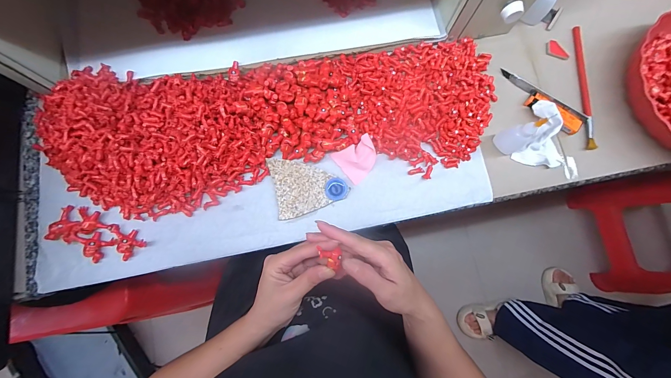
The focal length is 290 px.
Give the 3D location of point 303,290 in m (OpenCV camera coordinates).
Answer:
(-0.033, 0.105, 0.298)

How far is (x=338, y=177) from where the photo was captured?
39.9 centimetres

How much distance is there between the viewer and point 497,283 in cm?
101.7

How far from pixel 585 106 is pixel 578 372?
0.765 metres

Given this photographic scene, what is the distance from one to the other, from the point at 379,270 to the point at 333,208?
0.129 meters

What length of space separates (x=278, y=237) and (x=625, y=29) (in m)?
0.616

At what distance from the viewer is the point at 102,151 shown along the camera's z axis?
363 mm

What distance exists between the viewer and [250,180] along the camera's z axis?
1.300 feet

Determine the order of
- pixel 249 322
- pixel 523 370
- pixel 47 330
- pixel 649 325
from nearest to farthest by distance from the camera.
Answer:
pixel 249 322 → pixel 47 330 → pixel 649 325 → pixel 523 370

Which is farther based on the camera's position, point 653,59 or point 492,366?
point 492,366

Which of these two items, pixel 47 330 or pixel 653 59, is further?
pixel 47 330

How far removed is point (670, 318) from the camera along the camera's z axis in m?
0.737

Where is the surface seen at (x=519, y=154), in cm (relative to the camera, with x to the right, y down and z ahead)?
(26.3, -4.9, 41.1)

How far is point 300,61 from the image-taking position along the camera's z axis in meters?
0.414

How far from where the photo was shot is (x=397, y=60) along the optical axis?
16.92 inches

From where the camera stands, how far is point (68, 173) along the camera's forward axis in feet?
1.254

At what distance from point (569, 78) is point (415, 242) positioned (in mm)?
774

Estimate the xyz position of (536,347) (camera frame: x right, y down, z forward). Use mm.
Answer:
(614, 484, 882)

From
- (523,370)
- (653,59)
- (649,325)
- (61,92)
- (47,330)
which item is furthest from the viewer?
(523,370)

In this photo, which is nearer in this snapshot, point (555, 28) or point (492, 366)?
point (555, 28)

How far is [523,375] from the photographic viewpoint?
1002mm

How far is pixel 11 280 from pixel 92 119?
0.221 m

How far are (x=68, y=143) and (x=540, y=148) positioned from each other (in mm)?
623
